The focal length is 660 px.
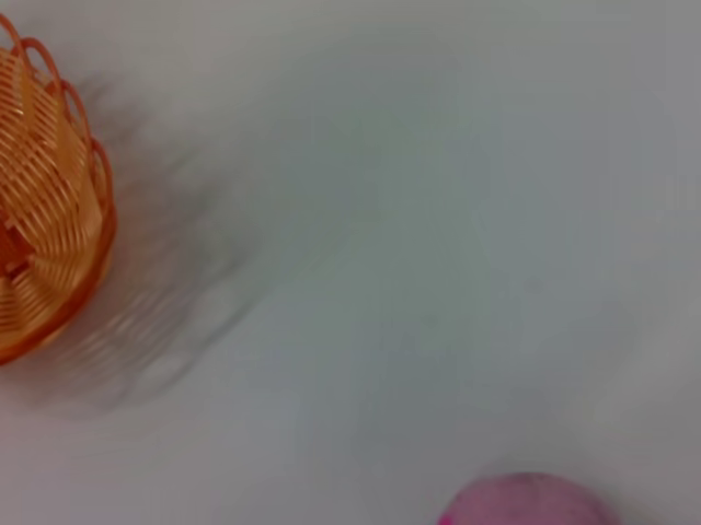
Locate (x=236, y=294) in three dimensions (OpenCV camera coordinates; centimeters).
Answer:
(-4.9, 1.2, 26.8)

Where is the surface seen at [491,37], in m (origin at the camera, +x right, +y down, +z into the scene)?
(0.063, -0.108, 0.317)

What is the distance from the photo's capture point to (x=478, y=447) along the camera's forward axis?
232 millimetres

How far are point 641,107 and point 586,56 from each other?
0.120 ft

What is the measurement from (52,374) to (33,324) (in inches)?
0.85

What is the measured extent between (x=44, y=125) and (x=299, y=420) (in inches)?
6.59

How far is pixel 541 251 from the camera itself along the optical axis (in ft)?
0.869

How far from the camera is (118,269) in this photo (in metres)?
0.278

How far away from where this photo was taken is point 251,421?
0.243m

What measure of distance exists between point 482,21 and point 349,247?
0.449 ft

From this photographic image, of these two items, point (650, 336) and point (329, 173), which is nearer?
point (650, 336)

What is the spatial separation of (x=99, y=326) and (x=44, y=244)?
42mm

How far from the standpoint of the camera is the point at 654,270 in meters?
0.257

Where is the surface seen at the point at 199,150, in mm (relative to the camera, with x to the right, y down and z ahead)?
(-72, -52, 302)

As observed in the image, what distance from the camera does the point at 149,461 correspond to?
9.45 inches

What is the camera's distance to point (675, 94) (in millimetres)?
293

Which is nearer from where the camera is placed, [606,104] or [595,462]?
[595,462]

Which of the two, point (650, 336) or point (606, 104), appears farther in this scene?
point (606, 104)

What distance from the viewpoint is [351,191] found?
0.285 meters

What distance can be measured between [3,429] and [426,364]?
16.0cm

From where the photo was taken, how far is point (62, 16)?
34.8cm
